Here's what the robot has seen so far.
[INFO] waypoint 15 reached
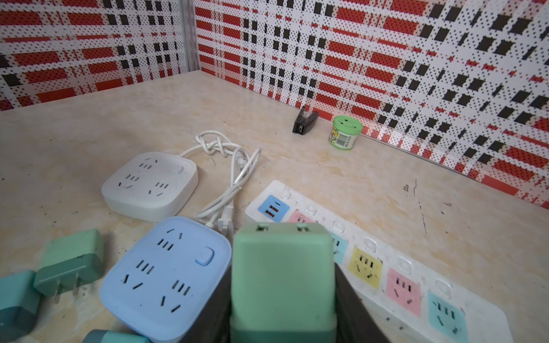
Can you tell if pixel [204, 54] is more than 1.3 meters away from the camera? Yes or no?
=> no
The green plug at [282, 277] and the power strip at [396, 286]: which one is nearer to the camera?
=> That's the green plug.
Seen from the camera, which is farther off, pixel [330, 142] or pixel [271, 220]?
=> It would be pixel [330, 142].
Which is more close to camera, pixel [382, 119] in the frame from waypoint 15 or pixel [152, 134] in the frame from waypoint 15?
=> It looks like pixel [152, 134] in the frame from waypoint 15 is nearer.
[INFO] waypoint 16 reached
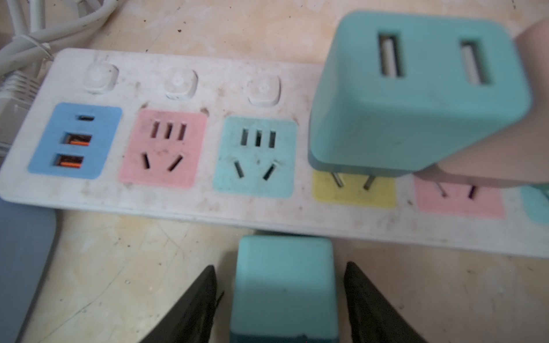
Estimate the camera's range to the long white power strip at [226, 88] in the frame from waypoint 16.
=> Estimated at 0.094 meters.
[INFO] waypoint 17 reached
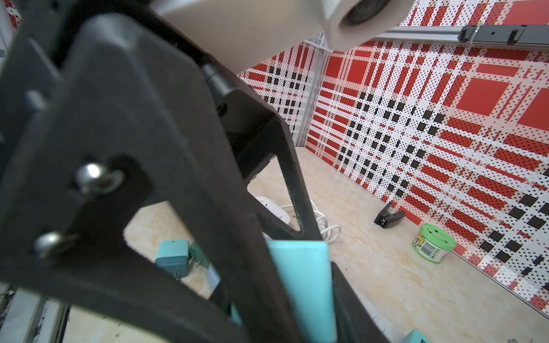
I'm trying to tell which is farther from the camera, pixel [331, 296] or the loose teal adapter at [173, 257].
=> The loose teal adapter at [173, 257] is the more distant one.
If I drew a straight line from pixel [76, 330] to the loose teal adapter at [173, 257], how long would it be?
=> It comes to 0.104 meters.
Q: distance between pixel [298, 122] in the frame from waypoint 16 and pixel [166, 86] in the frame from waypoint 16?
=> Straight line: 0.065 meters.
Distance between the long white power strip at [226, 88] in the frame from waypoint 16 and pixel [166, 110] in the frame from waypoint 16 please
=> The distance is about 0.030 meters.
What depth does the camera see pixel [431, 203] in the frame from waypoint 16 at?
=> 0.077 meters or so.
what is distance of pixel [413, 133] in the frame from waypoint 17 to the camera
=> Roughly 0.585 meters.
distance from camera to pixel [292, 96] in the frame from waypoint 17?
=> Maybe 0.834 meters.
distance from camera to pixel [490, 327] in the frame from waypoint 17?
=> The depth is 0.325 meters.
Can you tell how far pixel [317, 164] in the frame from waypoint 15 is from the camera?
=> 0.405 meters or so.
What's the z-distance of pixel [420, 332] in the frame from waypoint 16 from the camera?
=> Its depth is about 0.091 meters.
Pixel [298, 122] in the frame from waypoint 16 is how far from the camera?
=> Maybe 0.088 meters.
